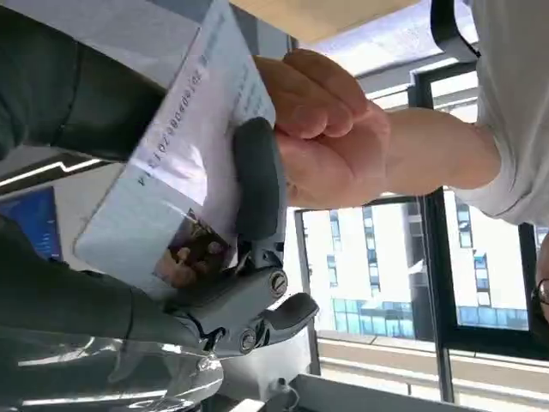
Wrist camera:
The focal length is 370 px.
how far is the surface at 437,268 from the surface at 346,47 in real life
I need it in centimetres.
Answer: 186.9 centimetres
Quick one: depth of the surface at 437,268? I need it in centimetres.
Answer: 309.2 centimetres
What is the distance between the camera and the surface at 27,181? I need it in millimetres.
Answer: 4850 millimetres
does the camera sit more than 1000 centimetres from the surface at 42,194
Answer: no
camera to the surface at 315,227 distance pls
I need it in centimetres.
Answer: 411.7 centimetres
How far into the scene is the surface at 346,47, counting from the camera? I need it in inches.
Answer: 102.9 inches
